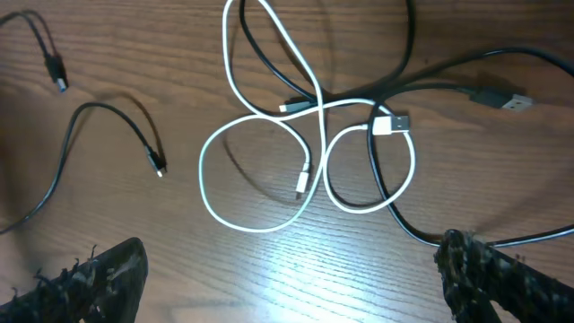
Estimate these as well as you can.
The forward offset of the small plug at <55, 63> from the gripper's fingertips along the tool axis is 28.3 centimetres.
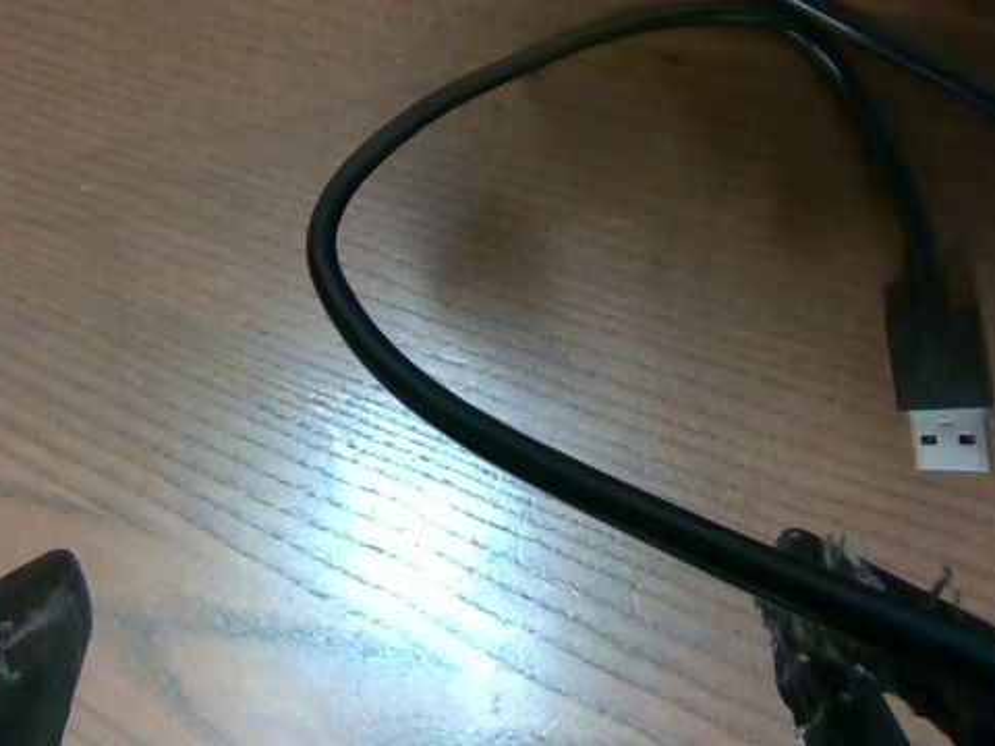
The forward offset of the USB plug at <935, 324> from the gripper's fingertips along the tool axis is 6.1 centimetres.
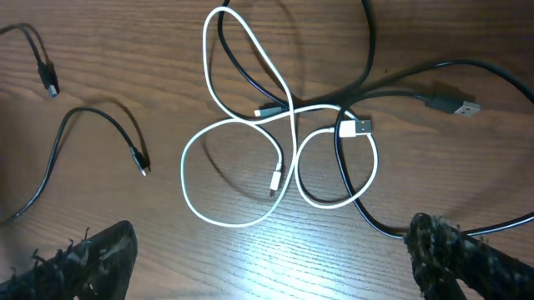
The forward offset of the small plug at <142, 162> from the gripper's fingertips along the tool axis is 19.3 centimetres.
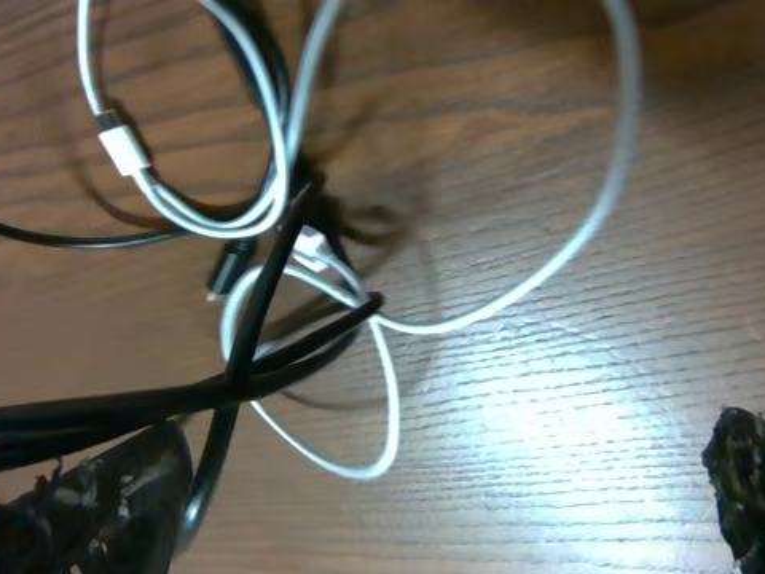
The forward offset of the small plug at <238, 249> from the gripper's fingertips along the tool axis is 11.8 centimetres.
